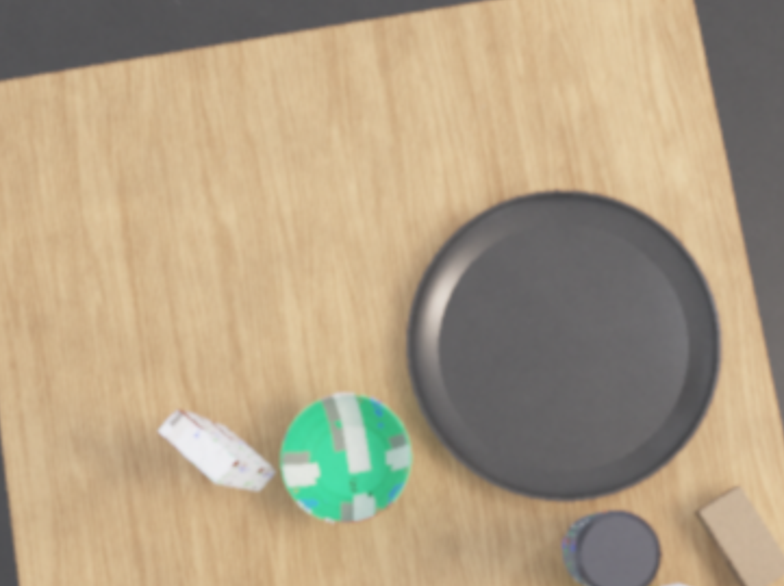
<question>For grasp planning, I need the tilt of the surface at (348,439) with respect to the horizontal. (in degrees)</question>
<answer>About 1 deg.</answer>
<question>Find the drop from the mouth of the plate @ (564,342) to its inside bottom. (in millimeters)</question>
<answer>About 13 millimetres.</answer>
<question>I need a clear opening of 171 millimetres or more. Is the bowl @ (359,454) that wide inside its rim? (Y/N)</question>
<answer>N.</answer>
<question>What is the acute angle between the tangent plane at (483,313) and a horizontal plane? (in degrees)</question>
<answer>About 0 deg.</answer>
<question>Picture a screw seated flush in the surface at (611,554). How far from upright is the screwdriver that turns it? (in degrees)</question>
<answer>About 0 deg.</answer>
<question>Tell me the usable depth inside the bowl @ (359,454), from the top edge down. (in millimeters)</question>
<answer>About 35 millimetres.</answer>
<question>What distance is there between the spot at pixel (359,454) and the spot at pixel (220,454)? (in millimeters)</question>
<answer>About 151 millimetres.</answer>
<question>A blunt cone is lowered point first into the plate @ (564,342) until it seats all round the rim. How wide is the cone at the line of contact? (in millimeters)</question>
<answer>About 219 millimetres.</answer>
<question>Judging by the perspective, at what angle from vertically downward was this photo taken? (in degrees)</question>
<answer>About 12 deg.</answer>
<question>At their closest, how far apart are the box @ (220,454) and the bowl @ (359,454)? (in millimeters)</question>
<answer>About 10 millimetres.</answer>
